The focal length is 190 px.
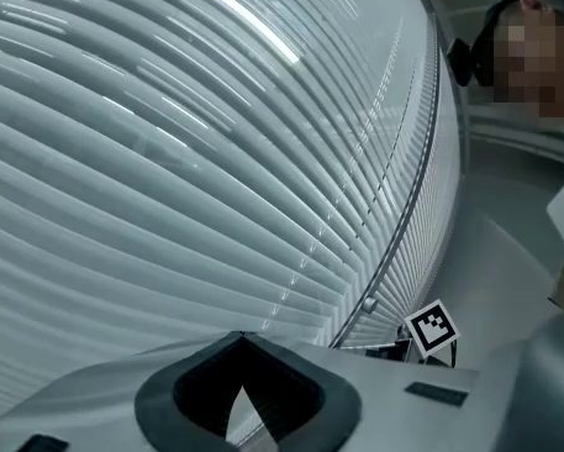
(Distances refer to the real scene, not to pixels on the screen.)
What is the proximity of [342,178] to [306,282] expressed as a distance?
144 mm

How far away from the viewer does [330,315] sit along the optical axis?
0.311m

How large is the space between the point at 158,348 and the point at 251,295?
0.367ft

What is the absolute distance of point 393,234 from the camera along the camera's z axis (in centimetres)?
34.2

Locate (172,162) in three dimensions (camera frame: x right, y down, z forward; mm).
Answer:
(-78, -49, 118)

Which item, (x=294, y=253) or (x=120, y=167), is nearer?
(x=120, y=167)

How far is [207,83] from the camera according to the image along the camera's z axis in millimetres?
118

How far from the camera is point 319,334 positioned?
30.8cm

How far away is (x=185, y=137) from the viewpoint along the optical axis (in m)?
0.121

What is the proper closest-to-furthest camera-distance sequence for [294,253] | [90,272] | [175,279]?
[90,272] < [175,279] < [294,253]

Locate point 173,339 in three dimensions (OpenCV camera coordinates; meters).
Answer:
(-0.102, 0.111, 0.142)

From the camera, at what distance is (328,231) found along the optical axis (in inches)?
9.90

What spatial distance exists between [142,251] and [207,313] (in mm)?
93

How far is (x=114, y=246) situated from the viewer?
0.306 ft

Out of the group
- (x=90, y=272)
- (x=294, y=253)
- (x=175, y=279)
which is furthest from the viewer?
(x=294, y=253)

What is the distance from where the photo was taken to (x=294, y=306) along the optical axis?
24.1 centimetres

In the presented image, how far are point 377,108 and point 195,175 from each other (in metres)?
0.301

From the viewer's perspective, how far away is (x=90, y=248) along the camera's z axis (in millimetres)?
83

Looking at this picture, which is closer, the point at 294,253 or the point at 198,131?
the point at 198,131

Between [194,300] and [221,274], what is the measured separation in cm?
3.6

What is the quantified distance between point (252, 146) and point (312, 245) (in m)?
0.139

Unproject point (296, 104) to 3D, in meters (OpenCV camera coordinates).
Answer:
(0.019, -0.122, 0.175)

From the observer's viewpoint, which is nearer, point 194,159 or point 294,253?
point 194,159
